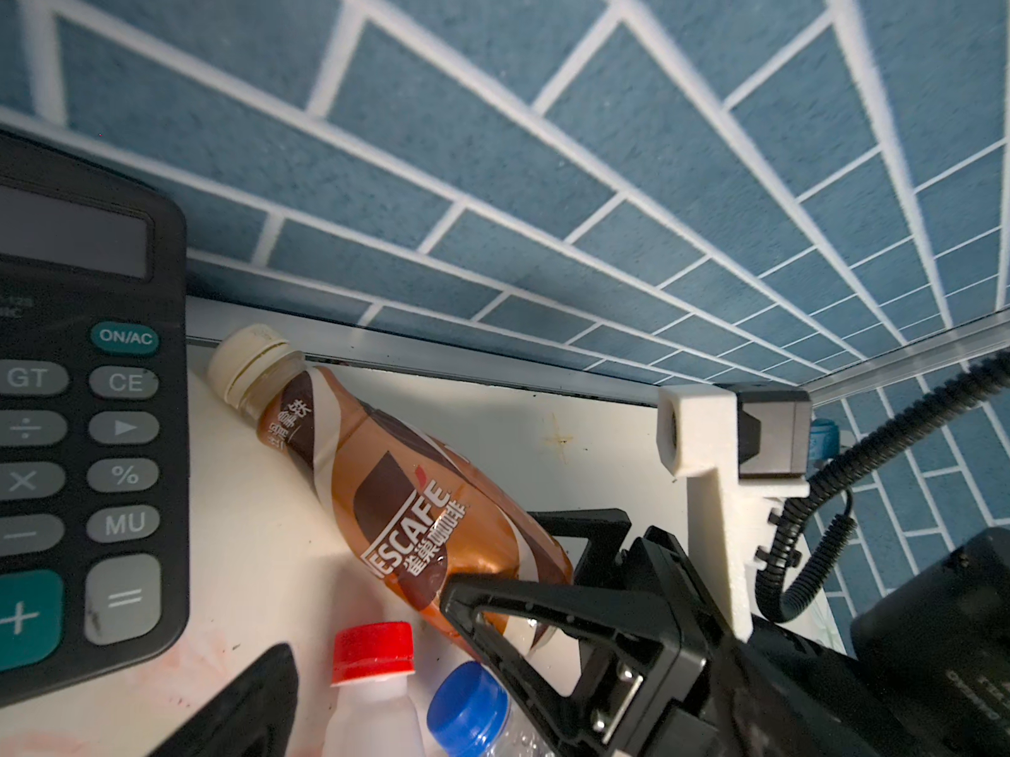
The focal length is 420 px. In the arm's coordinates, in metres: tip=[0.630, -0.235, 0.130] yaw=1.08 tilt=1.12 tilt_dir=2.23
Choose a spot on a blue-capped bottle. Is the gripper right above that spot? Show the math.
Blue-capped bottle: at (475, 721)
Going straight down, the gripper lands at: (339, 663)
Error right in the image ≈ 0.050 m
Error up in the image ≈ -0.019 m
Image right, in the arm's axes = (cos(yaw), sin(yaw)) = (cos(1.08), sin(1.08)) = (0.471, 0.882)
Image up, in the arm's axes = (-sin(yaw), cos(yaw)) = (-0.882, 0.471)
Move = error right · image right + error up · image up = 0.050 · (0.471, 0.882) + (-0.019) · (-0.882, 0.471) = (0.040, 0.035) m
Goal = tip + move = (0.630, -0.235) + (0.040, 0.035) = (0.670, -0.200) m
Length of the move = √(0.040² + 0.035²) = 0.053 m
Lined up (within 0.02 m)? 0.053 ≥ 0.02, so no
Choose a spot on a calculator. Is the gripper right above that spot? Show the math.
Calculator: at (49, 248)
Going straight down, the gripper lands at: (339, 663)
Error right in the image ≈ -0.115 m
Error up in the image ≈ 0.107 m
Image right, in the arm's axes = (cos(yaw), sin(yaw)) = (cos(1.08), sin(1.08)) = (0.471, 0.882)
Image up, in the arm's axes = (-sin(yaw), cos(yaw)) = (-0.882, 0.471)
Move = error right · image right + error up · image up = -0.115 · (0.471, 0.882) + 0.107 · (-0.882, 0.471) = (-0.149, -0.051) m
Goal = tip + move = (0.630, -0.235) + (-0.149, -0.051) = (0.481, -0.286) m
Length of the move = √((-0.149)² + (-0.051)²) = 0.157 m
Lined up (within 0.02 m)? 0.157 ≥ 0.02, so no
